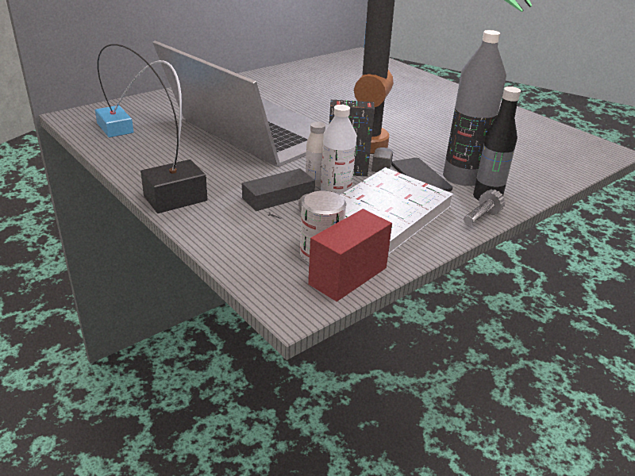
what depth is the phone at pixel x=421, y=172 at
Give it in feet.
The phone at pixel x=421, y=172 sits about 4.4 ft away.
need distance point x=571, y=194 to the phone at pixel x=421, y=172
Give it in feet.
Somewhere around 1.0 ft.
Report the depth value at the bottle at pixel x=338, y=152. Give it in feet.
Depth: 3.9 ft.
Give me the range from the camera to the laptop at pixel x=234, y=109. Give it in feet.
About 4.3 ft.
